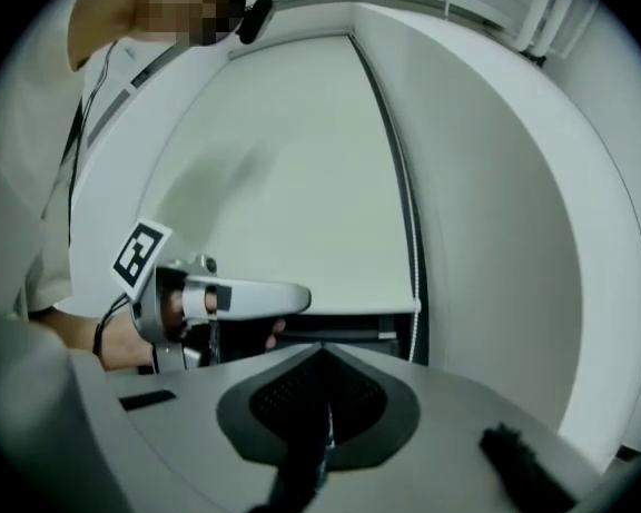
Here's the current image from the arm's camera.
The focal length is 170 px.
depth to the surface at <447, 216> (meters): 0.188
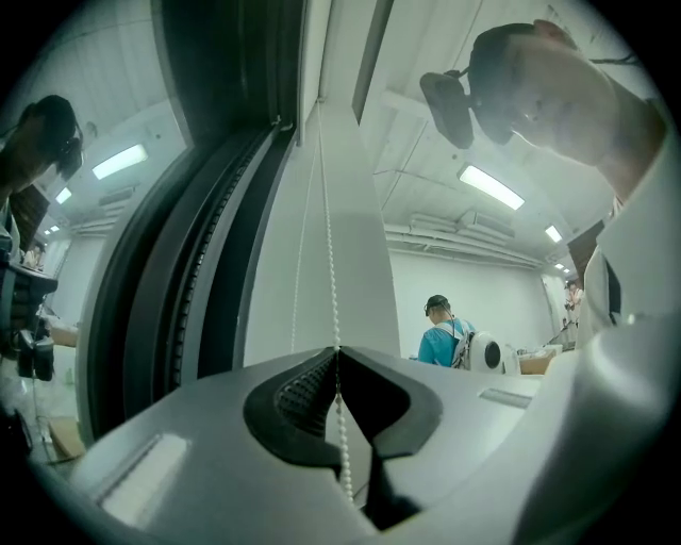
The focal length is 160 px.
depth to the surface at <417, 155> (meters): 1.323
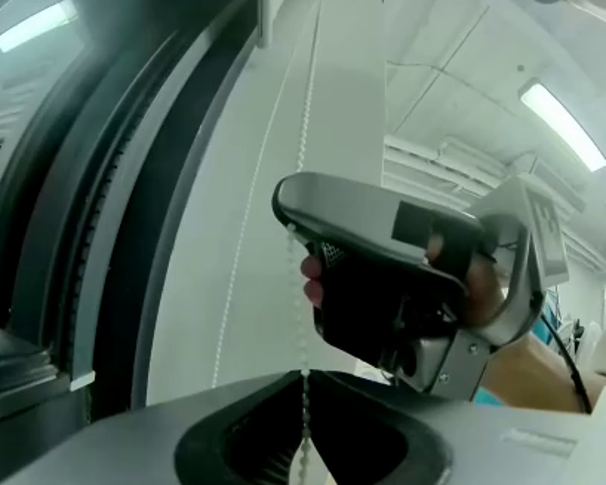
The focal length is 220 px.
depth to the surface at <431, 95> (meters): 1.524
